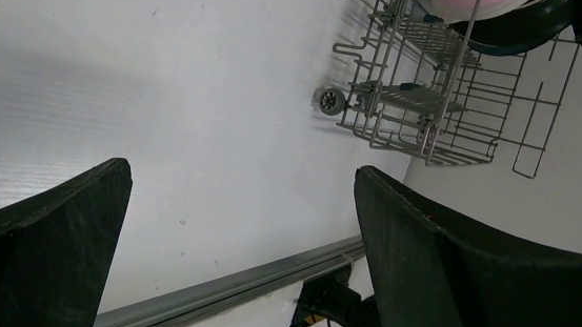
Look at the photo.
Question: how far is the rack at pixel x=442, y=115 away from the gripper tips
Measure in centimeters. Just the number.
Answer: 36.1

